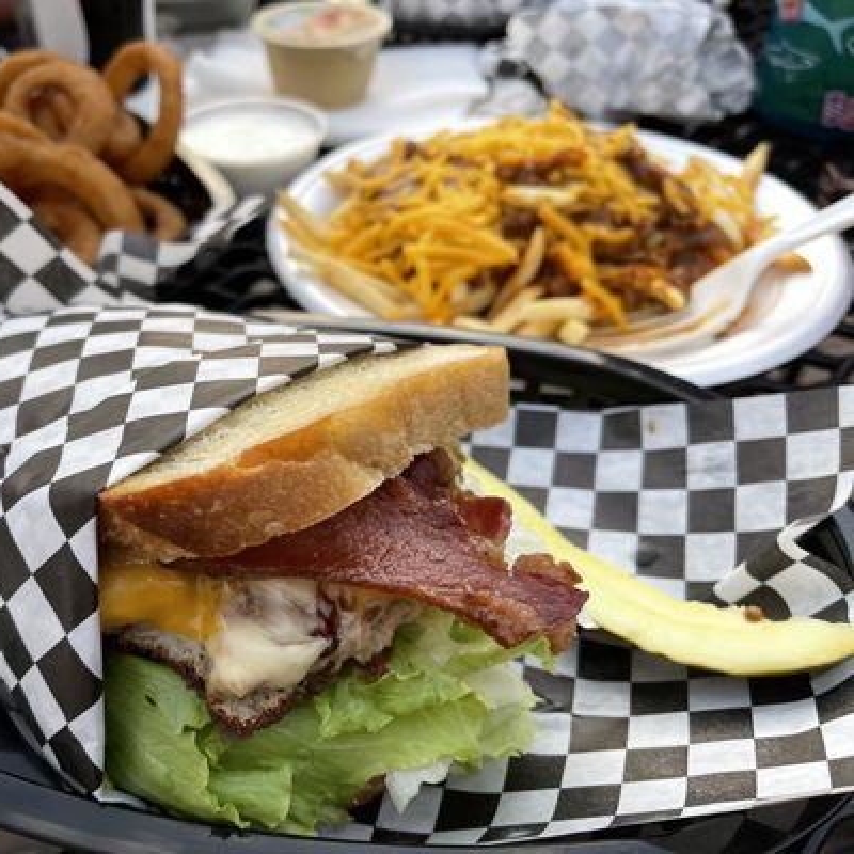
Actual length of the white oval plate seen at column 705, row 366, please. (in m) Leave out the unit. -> 0.224
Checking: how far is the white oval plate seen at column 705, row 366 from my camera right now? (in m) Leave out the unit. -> 0.609
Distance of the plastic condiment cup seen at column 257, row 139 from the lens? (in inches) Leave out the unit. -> 31.4
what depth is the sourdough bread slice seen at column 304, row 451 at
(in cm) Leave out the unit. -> 46.9
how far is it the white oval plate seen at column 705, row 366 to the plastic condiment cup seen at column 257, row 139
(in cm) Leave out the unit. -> 27.8
